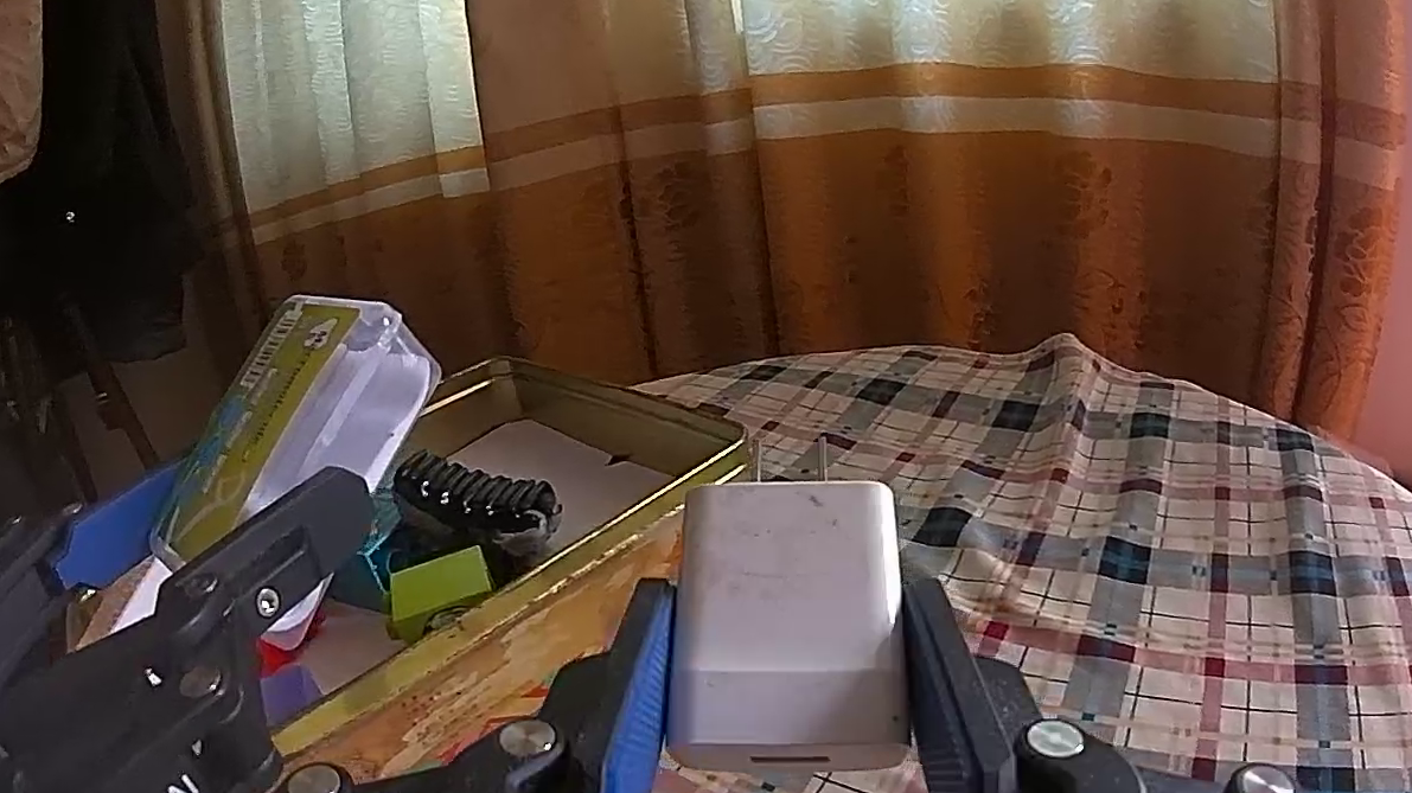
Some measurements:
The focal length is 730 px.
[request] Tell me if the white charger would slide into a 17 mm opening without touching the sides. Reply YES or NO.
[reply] NO
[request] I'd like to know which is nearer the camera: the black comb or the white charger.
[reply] the white charger
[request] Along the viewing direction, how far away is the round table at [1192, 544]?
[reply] 269 mm
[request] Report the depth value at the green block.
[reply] 230 mm
